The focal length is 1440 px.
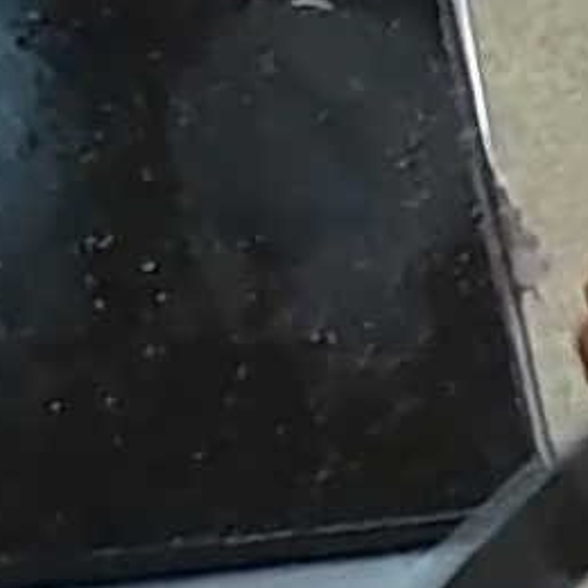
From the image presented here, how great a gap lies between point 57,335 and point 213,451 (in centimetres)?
7.9

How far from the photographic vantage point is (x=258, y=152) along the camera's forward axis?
23.22 inches

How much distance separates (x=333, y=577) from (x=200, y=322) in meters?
0.107

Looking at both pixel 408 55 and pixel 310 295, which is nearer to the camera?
pixel 310 295

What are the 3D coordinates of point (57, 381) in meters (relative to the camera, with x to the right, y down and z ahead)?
(-0.088, 0.032, 0.539)

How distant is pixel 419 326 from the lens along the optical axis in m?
0.544

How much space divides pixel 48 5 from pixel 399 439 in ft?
0.857

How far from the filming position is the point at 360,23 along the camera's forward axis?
24.51 inches

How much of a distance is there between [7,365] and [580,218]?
118.2 centimetres

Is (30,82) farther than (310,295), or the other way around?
(30,82)

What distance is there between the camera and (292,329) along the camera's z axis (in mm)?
546

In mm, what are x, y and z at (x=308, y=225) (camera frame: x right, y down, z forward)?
(6, -27, 568)

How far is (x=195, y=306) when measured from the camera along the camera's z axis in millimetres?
554

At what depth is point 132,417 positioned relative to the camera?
0.530 meters

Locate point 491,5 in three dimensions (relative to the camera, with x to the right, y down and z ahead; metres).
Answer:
(0.250, -0.363, 1.790)

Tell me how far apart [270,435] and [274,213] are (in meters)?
0.096

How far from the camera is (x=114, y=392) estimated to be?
53.7 cm

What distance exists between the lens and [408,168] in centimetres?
58.2

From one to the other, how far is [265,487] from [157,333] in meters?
0.076

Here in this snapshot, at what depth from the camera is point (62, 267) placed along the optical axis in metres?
0.566
